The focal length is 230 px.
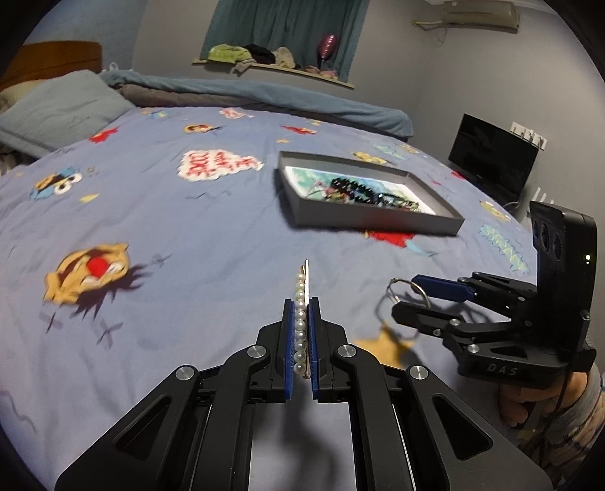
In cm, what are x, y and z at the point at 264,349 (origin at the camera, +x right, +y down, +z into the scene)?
(-1.4, 3.6, 7.7)

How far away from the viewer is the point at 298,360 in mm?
96

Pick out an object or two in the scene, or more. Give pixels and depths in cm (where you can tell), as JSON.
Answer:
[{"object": "grey shallow box", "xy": [378, 219], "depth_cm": 28.3}, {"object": "lilac cartoon-print bedsheet", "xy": [189, 234], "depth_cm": 21.5}, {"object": "bangle", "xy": [405, 291]}, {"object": "black screen", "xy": [492, 159], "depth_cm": 112.8}, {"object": "pearl hair clip", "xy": [301, 302], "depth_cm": 11.9}, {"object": "rolled blue blanket", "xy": [265, 94], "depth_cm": 96.0}]

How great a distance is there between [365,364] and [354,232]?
0.732 feet

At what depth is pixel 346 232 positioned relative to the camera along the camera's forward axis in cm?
27.8

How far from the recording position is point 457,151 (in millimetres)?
1411

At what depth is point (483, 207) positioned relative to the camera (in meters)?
0.562

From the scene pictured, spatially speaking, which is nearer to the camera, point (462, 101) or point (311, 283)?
point (311, 283)

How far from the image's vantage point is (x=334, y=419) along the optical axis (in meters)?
0.111

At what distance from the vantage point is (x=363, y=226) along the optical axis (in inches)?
11.23

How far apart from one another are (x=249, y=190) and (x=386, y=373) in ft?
0.958

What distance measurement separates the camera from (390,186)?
45.0 centimetres

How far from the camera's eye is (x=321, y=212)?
0.259 meters

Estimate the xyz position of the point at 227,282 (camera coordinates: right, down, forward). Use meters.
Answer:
(-0.061, 0.026, 0.181)

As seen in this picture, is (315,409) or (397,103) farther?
(397,103)

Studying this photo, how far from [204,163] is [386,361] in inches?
15.13

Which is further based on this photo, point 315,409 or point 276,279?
point 276,279

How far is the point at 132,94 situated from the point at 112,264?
114.0 centimetres
